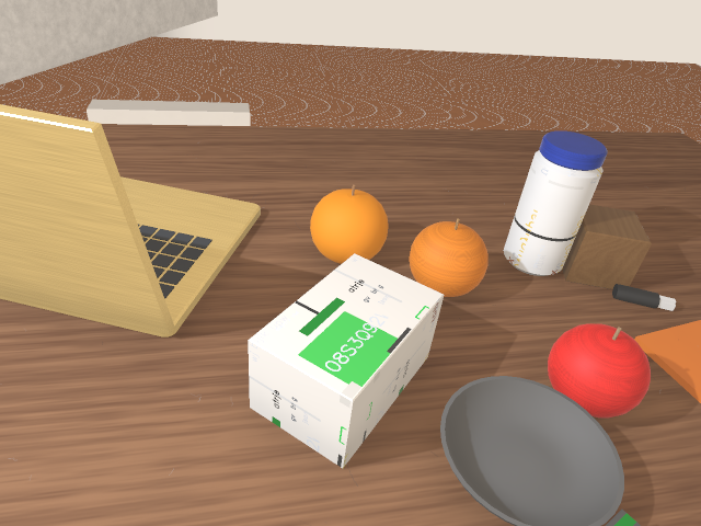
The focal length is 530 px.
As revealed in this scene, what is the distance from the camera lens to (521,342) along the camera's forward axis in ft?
1.490

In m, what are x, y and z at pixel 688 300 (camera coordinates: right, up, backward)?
(0.338, -0.038, -0.527)

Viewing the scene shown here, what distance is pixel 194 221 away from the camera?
0.534 m

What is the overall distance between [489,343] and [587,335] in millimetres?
90

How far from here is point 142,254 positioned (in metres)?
0.345

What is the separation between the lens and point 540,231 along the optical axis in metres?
0.503

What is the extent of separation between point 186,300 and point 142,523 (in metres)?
0.181

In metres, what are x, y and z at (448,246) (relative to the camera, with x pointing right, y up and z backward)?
(0.085, 0.015, -0.454)

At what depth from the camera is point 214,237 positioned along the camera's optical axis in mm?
515

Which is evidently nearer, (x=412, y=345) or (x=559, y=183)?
(x=412, y=345)

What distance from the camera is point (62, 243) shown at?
352 mm

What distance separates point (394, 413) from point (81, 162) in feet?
0.851

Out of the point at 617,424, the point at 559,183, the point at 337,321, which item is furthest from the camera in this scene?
the point at 559,183

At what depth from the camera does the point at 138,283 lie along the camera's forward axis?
0.366m

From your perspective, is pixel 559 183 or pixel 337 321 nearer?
pixel 337 321

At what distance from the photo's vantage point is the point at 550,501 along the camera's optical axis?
33.2cm

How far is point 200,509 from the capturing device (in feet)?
1.020

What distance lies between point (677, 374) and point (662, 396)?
0.093ft

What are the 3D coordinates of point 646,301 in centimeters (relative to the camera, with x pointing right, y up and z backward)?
(28.4, -3.7, -50.5)

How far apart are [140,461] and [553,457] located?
272 mm

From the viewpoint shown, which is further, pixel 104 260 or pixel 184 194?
pixel 184 194

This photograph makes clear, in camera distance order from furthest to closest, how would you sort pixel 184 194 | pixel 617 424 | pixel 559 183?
1. pixel 184 194
2. pixel 559 183
3. pixel 617 424

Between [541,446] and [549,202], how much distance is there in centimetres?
22.4
